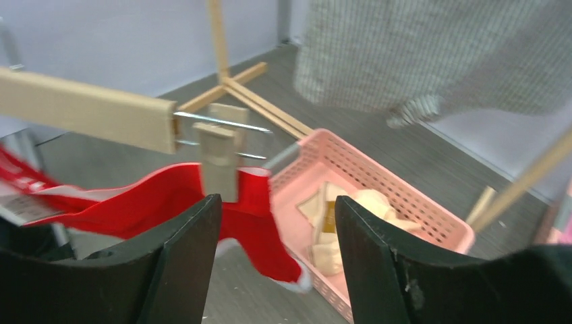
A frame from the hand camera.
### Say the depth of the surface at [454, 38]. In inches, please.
I'd say 12.0 in.

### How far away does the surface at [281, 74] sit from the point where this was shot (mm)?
Roughly 790 mm.

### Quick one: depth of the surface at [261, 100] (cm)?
It's about 65.8 cm away.

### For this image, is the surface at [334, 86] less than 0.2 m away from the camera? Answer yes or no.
No

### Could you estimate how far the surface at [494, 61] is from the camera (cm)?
32.3 cm, roughly.

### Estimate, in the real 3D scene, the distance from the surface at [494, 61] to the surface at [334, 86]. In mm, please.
178 mm or so.

